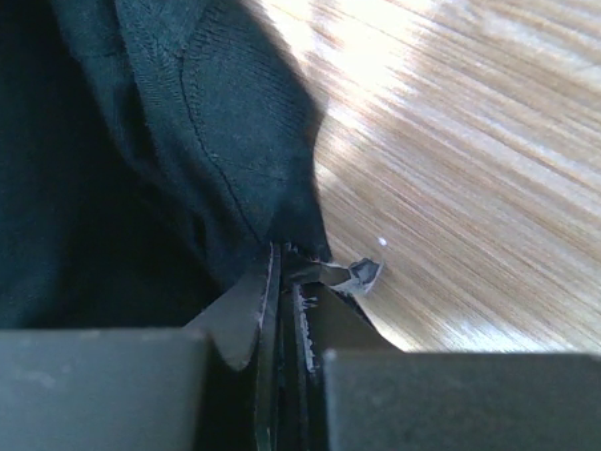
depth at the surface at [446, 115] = 73 millimeters.
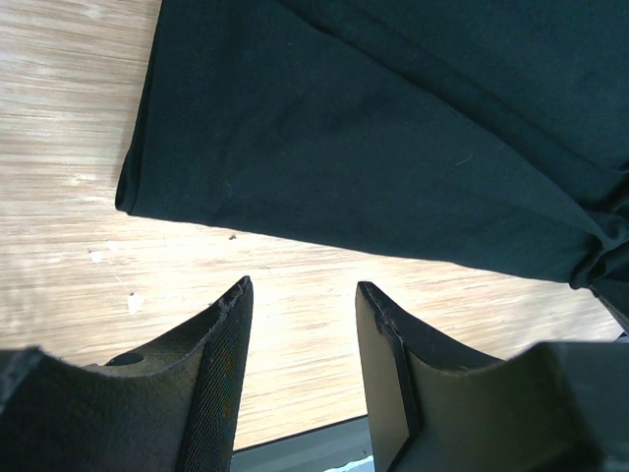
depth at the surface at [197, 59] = 161 millimeters.
